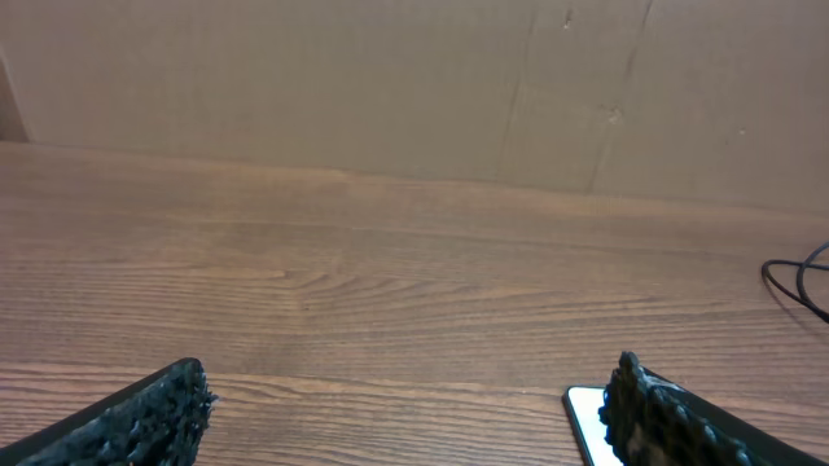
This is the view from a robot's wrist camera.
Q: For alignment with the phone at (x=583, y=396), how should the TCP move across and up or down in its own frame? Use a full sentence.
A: The sideways and vertical offset from the gripper's axis to the phone at (x=583, y=396) is 12.1 centimeters right and 16.4 centimeters down.
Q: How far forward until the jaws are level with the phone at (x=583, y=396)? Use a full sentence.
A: Measured along the approach axis, the fingertips are short of the phone at (x=583, y=396) by 14.7 centimeters.
